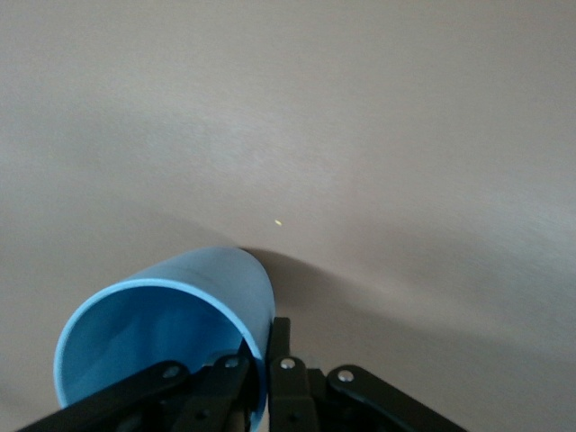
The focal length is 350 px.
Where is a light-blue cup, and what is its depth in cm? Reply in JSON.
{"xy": [189, 310], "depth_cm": 20.2}
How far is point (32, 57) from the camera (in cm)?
24.9
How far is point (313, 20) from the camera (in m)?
0.209
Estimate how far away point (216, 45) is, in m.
0.222
